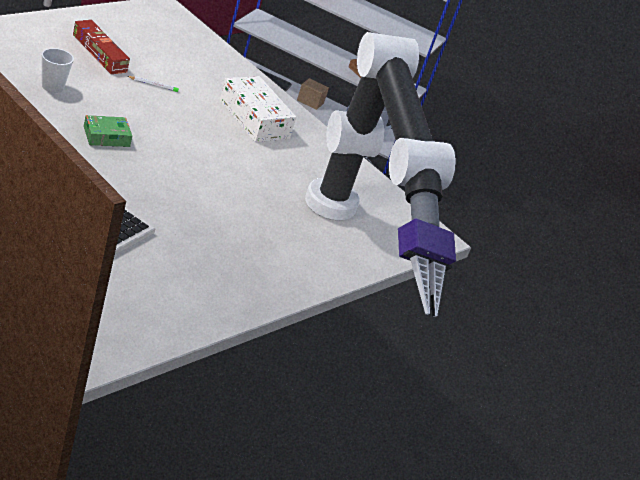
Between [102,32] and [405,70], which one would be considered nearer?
[405,70]

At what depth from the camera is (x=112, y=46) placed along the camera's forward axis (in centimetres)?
265.4

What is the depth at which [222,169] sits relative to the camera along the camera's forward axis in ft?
8.035

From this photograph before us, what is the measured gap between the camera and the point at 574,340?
137.26 inches

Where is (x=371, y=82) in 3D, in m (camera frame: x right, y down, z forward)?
(0.099, -0.304, 2.224)

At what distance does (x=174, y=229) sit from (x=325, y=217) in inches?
13.38

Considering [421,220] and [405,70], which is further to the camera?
[405,70]

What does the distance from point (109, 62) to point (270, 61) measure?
5.854 ft

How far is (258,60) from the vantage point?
4341 mm

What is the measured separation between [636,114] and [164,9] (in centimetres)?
260.2

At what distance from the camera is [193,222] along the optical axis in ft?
7.458

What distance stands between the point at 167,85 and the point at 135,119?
6.66 inches

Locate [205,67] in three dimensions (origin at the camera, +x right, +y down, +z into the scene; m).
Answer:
(-0.276, -0.416, 2.776)

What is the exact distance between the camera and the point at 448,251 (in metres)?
2.009

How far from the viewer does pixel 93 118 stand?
2.413 metres

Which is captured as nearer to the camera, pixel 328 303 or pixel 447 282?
pixel 328 303

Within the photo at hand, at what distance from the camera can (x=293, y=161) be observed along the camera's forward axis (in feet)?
8.372
